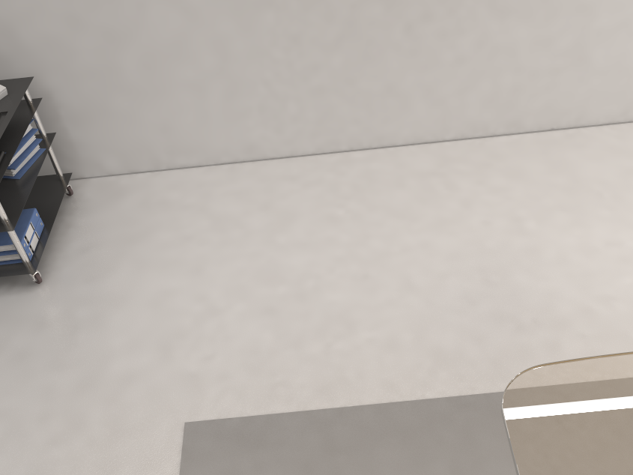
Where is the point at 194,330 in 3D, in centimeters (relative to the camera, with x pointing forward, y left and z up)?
(354, 65, -49)

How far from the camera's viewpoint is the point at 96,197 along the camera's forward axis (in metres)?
4.51

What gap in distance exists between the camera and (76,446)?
10.0 ft

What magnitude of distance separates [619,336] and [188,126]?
291 centimetres

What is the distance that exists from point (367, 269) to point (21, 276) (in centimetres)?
207

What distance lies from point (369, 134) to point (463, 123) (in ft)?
2.12

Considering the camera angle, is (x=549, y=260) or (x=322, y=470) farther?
(x=549, y=260)

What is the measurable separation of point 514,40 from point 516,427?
2836 mm

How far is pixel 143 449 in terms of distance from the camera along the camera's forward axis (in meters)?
3.02

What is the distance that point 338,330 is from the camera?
3.45 m

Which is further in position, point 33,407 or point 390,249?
point 390,249

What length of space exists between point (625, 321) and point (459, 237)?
39.4 inches

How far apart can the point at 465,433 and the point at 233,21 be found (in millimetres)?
2684

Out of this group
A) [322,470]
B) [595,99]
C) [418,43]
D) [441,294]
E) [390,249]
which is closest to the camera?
[322,470]

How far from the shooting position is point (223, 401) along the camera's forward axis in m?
3.18

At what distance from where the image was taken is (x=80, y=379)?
3347mm

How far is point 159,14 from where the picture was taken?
3957 millimetres

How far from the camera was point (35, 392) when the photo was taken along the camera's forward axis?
3.31 meters

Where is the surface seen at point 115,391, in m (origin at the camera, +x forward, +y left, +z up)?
(3.28, 0.99, -0.76)

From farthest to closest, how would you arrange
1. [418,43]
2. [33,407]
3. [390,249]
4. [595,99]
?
[595,99] > [418,43] > [390,249] > [33,407]

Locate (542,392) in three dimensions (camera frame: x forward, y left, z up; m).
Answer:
(2.23, -0.76, -0.52)

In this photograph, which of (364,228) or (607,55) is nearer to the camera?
(364,228)

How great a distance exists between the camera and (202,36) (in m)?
4.06
